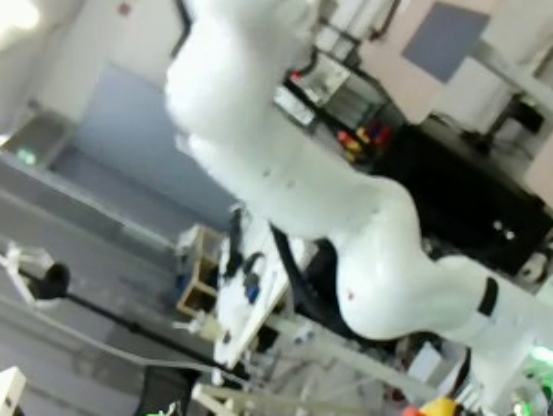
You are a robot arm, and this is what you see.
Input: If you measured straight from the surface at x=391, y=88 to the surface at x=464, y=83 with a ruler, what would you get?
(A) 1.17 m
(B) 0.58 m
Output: A
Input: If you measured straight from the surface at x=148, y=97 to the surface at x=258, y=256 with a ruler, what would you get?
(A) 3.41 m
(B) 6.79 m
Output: A
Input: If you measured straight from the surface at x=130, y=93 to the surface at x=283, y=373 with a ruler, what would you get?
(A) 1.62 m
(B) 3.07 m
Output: B
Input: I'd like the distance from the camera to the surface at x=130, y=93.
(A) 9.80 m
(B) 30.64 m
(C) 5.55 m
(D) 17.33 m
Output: C
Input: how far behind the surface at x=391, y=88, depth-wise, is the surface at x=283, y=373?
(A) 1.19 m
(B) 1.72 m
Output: A
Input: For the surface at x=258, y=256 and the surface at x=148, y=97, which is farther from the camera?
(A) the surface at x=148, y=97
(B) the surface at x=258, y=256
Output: A
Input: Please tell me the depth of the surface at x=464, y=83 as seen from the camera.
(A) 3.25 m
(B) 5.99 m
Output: A
